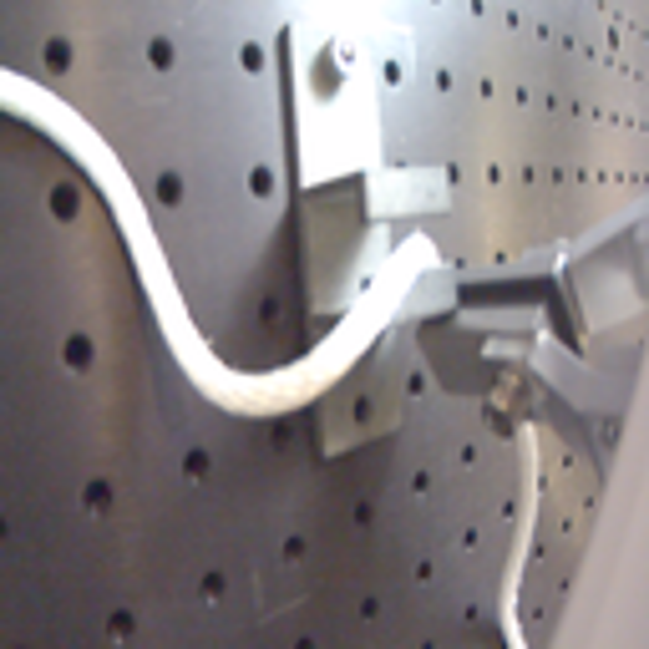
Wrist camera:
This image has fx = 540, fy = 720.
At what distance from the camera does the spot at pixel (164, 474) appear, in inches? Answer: 4.7 in
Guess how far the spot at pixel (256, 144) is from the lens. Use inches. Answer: 5.1 in
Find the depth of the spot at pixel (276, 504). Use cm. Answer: 13.7 cm
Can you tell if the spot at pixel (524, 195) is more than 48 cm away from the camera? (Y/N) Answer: N
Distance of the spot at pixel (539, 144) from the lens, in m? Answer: 0.211 m
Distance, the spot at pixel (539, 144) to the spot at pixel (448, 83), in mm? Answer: 60 mm
